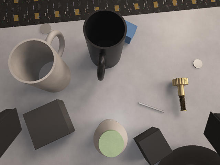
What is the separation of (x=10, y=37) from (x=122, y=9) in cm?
110.2

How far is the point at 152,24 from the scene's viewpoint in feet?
1.171

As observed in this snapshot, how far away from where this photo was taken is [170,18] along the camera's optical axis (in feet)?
1.183

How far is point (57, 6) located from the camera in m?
1.278

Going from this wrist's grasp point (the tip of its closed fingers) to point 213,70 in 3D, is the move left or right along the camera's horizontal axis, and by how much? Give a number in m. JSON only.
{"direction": "right", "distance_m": 0.218}

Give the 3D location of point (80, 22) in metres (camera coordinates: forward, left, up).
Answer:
(0.354, 0.065, 0.133)

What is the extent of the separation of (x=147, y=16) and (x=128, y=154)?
292 mm

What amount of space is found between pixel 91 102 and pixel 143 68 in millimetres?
128

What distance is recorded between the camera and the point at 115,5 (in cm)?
128.9

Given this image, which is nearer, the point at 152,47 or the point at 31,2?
the point at 152,47

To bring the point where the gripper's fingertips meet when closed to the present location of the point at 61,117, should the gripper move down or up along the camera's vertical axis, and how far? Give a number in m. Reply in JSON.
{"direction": "down", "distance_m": 0.039}

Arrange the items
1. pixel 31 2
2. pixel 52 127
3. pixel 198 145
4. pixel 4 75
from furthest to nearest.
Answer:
pixel 31 2
pixel 4 75
pixel 198 145
pixel 52 127

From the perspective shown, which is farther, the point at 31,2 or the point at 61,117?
the point at 31,2

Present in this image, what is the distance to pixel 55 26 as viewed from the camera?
351 millimetres

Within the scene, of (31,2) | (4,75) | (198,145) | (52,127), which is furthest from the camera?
(31,2)

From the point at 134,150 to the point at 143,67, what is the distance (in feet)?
0.540

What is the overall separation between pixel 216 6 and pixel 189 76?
1.340 meters

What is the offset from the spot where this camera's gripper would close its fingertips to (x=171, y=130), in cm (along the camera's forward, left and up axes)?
(22.7, -12.0, -7.3)

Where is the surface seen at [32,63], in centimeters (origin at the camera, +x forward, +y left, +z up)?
(29.2, 14.0, 3.5)

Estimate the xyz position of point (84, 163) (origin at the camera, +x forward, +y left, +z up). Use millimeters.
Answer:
(301, 47, -152)

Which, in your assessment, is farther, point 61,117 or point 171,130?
point 171,130

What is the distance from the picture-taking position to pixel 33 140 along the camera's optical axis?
0.882 feet

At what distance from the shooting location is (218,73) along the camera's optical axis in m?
0.339

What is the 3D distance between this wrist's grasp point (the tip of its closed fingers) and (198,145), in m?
0.281

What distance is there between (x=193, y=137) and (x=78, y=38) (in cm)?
30.6

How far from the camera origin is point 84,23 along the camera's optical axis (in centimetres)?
24.0

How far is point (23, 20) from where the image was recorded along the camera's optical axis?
4.099ft
